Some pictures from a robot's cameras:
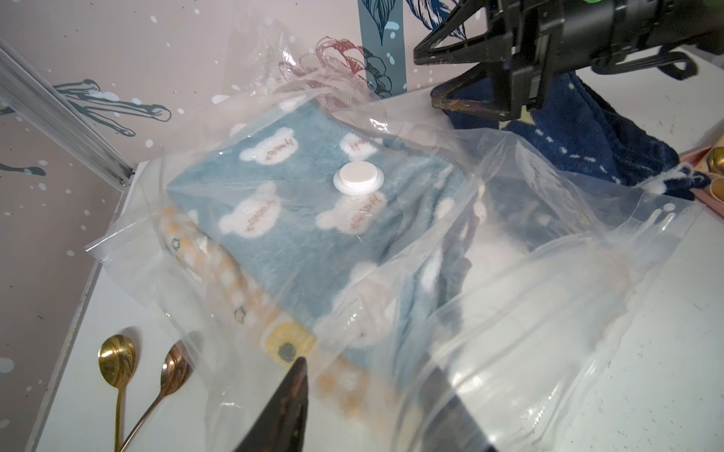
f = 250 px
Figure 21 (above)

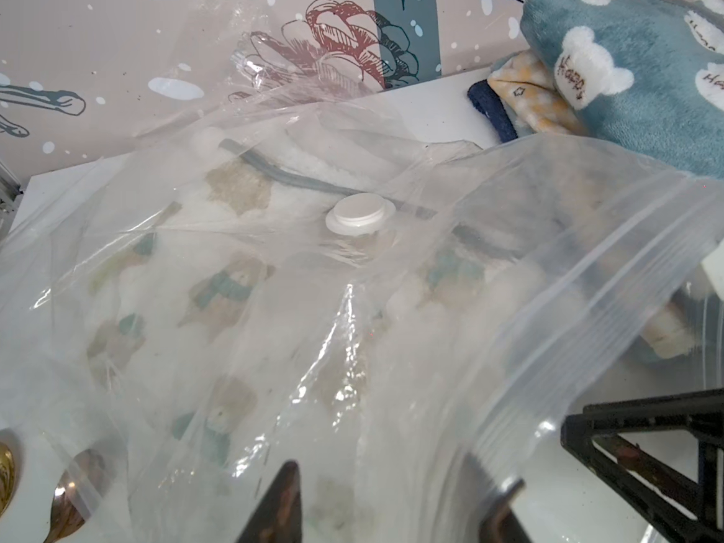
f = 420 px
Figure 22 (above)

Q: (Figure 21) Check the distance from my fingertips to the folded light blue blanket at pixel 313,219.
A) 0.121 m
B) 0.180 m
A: B)
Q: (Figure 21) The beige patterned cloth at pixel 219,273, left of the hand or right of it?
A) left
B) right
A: A)
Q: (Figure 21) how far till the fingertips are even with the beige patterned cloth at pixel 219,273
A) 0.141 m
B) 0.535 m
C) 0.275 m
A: A)
